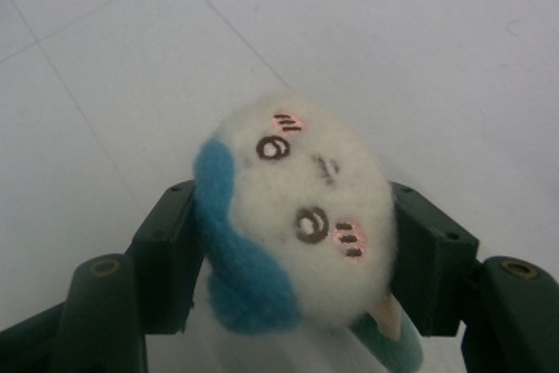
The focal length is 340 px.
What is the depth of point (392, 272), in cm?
7.4
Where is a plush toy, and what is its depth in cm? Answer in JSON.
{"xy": [295, 219], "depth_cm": 6.4}
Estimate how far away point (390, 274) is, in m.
0.07
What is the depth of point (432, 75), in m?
0.17
